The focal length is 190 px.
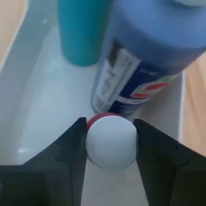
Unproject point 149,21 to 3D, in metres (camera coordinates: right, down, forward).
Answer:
(0.018, -0.031, 0.071)

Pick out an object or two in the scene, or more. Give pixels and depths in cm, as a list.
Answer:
- red bottle [110, 142]: 8.8 cm

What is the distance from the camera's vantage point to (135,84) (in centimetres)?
10.1

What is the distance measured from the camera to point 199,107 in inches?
8.70

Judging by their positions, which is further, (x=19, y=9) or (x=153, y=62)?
(x=19, y=9)

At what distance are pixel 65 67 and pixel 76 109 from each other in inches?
1.95

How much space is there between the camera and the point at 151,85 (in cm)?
10.2

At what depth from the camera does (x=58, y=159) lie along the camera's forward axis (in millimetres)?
60

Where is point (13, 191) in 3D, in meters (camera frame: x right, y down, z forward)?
(-0.018, 0.018, 0.036)

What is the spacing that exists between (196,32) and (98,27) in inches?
3.91

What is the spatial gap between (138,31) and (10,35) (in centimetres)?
19.1

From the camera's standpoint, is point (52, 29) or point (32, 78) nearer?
point (32, 78)

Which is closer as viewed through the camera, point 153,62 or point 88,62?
point 153,62

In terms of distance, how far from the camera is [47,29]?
0.703 ft

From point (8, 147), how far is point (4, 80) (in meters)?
0.068

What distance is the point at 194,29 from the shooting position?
72mm

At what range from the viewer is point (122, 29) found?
0.078 metres

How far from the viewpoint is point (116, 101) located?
12.9 centimetres
